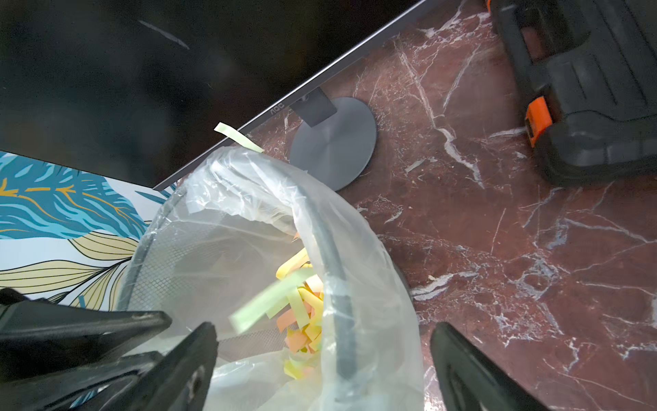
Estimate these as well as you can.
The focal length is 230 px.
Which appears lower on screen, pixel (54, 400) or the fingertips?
Pixel (54, 400)
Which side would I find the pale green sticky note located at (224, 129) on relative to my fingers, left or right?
Left
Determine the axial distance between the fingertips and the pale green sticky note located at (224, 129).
Approximately 277 mm
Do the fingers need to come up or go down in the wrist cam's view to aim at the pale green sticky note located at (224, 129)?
Up
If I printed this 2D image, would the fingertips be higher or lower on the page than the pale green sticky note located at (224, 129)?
Lower
